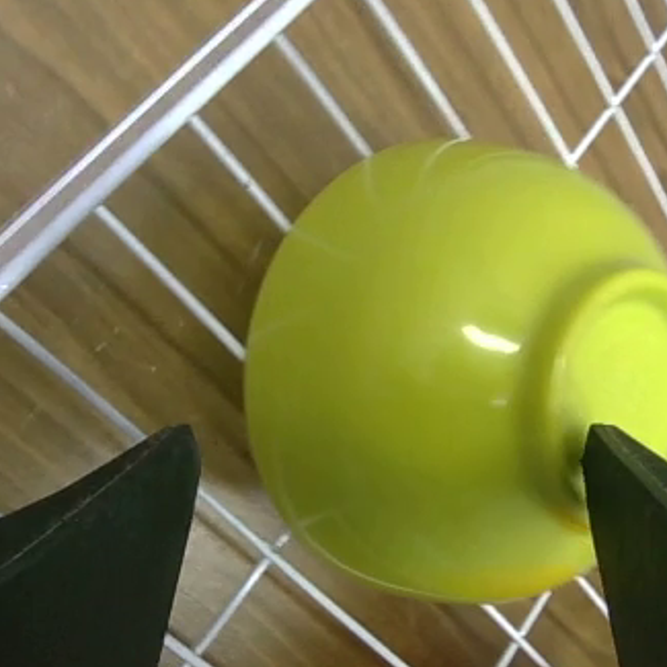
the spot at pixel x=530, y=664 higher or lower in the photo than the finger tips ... Lower
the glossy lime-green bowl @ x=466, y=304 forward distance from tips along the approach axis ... 18 millimeters
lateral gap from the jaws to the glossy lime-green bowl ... Right by 15 millimeters
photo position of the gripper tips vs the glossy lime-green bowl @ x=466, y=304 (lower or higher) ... Lower
